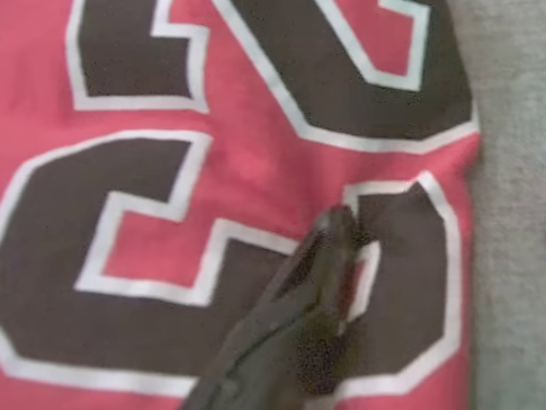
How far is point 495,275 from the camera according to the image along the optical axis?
9.1cm

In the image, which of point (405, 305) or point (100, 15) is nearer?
point (405, 305)

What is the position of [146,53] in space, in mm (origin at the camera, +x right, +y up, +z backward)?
(-21, 27, -106)

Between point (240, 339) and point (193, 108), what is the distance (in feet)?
0.14

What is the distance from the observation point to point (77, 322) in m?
0.10

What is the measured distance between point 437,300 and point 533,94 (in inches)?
1.94

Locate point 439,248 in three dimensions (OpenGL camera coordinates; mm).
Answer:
(27, -8, -91)

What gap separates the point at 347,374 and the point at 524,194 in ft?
0.15

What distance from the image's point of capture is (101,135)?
111 millimetres

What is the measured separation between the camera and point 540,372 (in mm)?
81

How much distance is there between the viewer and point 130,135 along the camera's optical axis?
107mm

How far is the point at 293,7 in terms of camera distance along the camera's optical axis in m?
0.10

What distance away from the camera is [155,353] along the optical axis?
0.09 meters

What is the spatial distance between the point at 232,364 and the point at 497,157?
6.0cm

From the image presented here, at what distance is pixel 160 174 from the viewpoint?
10.1 cm

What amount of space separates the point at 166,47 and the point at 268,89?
0.02m

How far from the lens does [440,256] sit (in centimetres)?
9.0

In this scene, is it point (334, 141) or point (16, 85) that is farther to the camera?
point (16, 85)

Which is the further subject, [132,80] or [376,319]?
[132,80]

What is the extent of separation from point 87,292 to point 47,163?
0.078 feet

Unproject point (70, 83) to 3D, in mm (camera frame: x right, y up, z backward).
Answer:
(-36, 23, -116)
